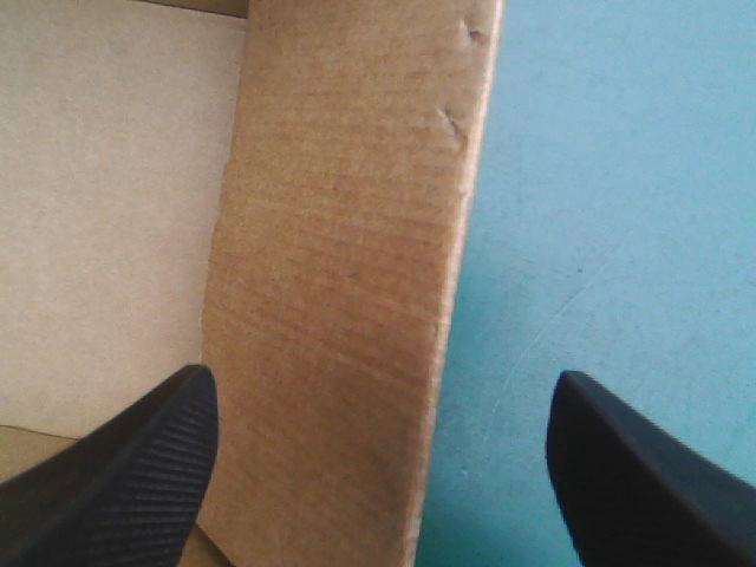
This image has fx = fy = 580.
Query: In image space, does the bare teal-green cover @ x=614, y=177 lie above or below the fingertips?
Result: above
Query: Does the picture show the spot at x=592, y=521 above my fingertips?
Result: no
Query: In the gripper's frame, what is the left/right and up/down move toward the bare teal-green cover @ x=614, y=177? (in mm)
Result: right: 93; up: 20
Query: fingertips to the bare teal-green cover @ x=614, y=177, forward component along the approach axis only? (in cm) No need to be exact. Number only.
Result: 13
